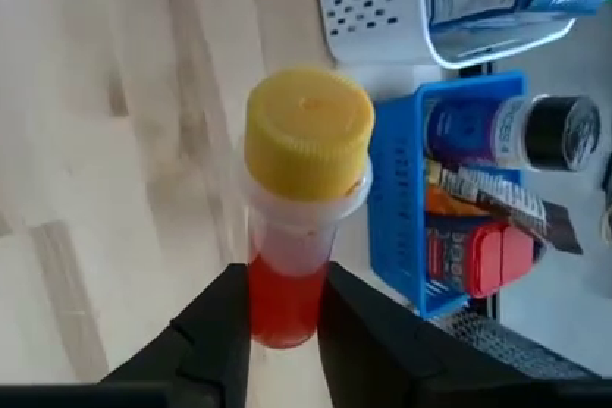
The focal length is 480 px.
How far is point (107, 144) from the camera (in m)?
0.25
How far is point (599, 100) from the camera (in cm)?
214.6
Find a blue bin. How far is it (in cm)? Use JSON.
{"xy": [398, 194], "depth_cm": 31.3}
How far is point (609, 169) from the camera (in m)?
2.28
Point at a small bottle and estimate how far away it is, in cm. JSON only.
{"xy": [306, 173], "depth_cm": 5.8}
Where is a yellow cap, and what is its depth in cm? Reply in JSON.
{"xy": [310, 107], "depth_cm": 5.9}
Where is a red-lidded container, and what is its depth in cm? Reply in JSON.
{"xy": [479, 251], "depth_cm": 29.1}
